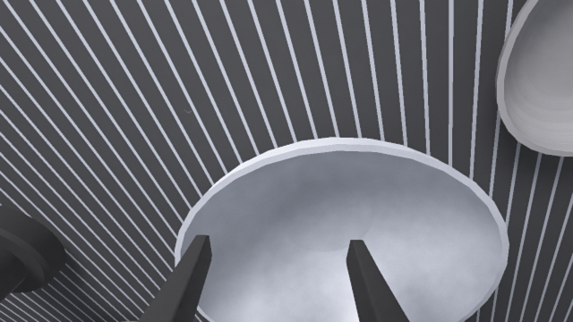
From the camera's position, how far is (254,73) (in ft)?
0.471

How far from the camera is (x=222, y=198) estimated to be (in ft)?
0.489

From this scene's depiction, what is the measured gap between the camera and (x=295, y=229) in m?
0.197

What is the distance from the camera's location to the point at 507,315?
9.84 inches

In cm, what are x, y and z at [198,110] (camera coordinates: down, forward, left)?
(-3.1, 15.6, 5.4)

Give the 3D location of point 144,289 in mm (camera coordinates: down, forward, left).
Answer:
(126, 251, 140)

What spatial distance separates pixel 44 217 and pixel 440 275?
303 millimetres

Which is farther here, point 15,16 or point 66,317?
point 66,317

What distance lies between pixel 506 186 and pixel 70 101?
288mm

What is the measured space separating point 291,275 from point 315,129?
127 millimetres

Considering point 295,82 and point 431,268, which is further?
point 431,268

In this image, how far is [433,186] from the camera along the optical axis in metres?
0.143

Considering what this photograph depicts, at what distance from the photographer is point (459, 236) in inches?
6.01

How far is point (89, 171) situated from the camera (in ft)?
0.597

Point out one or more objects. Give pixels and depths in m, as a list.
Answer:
- bowl (335, 202): 0.182 m

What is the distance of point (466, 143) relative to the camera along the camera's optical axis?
0.160 meters

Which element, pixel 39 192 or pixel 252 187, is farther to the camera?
pixel 39 192

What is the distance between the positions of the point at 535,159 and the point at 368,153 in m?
0.116
